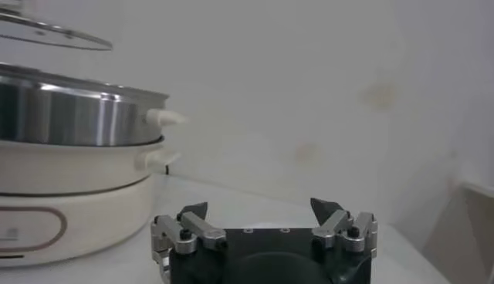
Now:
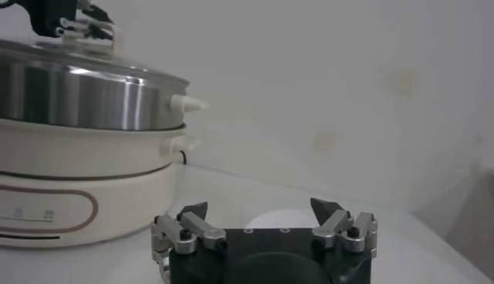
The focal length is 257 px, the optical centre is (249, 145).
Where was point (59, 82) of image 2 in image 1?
[28, 98]
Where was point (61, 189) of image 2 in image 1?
[28, 206]
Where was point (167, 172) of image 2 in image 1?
[142, 186]
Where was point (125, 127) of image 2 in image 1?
[99, 143]
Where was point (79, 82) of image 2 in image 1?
[51, 98]
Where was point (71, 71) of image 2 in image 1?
[42, 87]
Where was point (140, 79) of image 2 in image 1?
[116, 96]
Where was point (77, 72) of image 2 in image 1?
[48, 89]
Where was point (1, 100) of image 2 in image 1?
out of view
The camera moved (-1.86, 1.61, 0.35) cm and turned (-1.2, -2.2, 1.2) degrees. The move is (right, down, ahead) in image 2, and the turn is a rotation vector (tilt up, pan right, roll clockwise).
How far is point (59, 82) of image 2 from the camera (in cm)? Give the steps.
Match in image 1: (28, 98)
Lens distortion: small
With the camera's turn undone = (28, 98) rotated by (1.2, 2.2, -1.2) degrees = (43, 98)
Disparity in x = 43 − 59 = -16 px
Pixels from centre = 43 − 249 = -206 px
Depth = (focal length × move right − pixels from centre × move ahead) / disparity = (257 × (-1.86) − (-206) × 0.35) / (-16) = (-478.02 − (-72.1)) / (-16) = -405.92 / (-16) = 25.4 cm
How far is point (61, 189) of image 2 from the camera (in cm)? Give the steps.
Match in image 1: (28, 206)
Lens distortion: small
With the camera's turn undone = (28, 206) rotated by (1.2, 2.2, -1.2) degrees = (47, 203)
Disparity in x = 47 − 61 = -14 px
Pixels from centre = 47 − 249 = -202 px
Depth = (focal length × move right − pixels from centre × move ahead) / disparity = (257 × (-1.86) − (-202) × 0.35) / (-14) = (-478.02 − (-70.7)) / (-14) = -407.32 / (-14) = 29.1 cm
